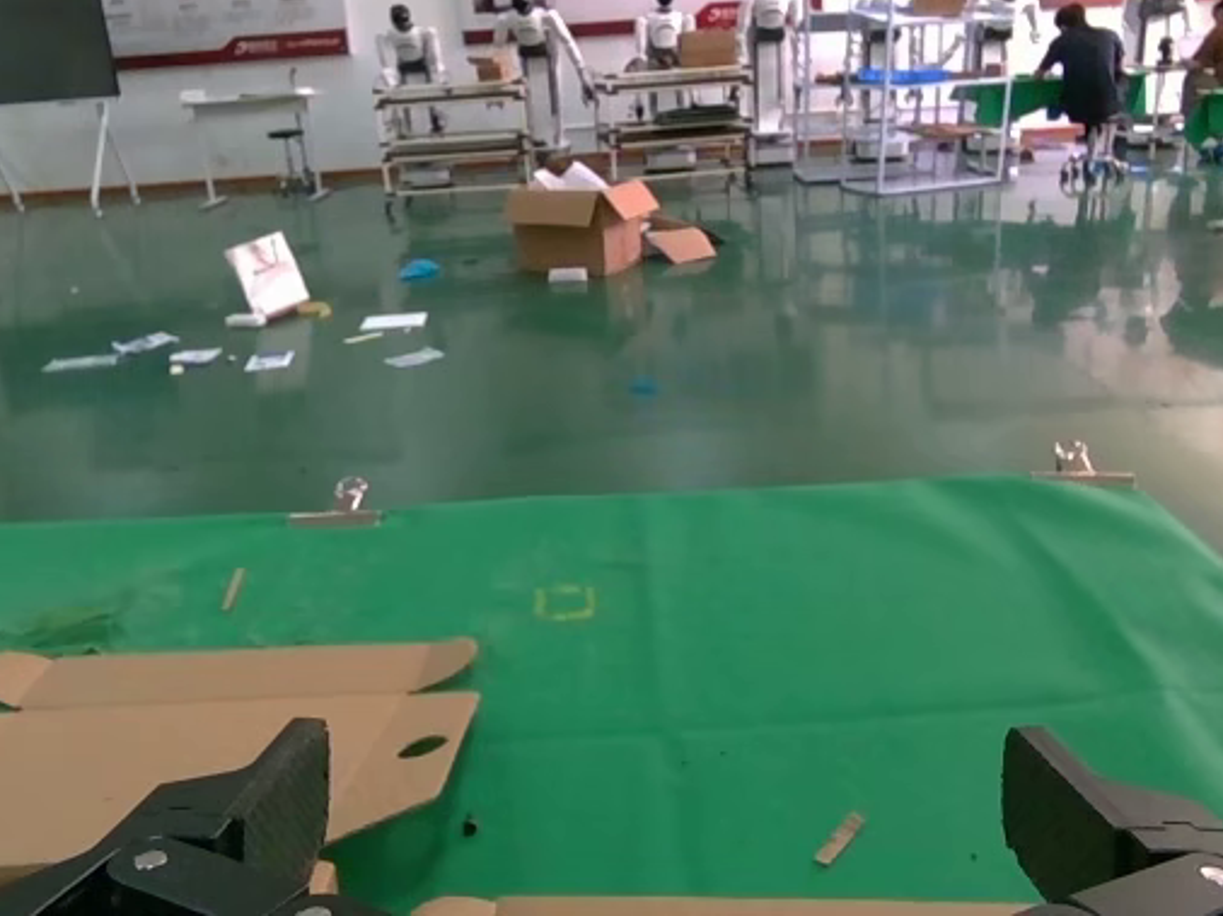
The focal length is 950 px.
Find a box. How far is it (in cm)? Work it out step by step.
Pixel: (564, 228)
Edges: (514, 233), (642, 227)
Apparent span = sqrt((642 - 514)**2 + (233 - 227)**2) = 128 px
Real span ~ 61.8 cm
Depth = focal length * real span / apparent span = 950 * 61.8 / 128 = 458.7 cm
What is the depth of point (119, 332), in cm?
424.0
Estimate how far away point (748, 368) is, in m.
3.518
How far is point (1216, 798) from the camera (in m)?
0.438
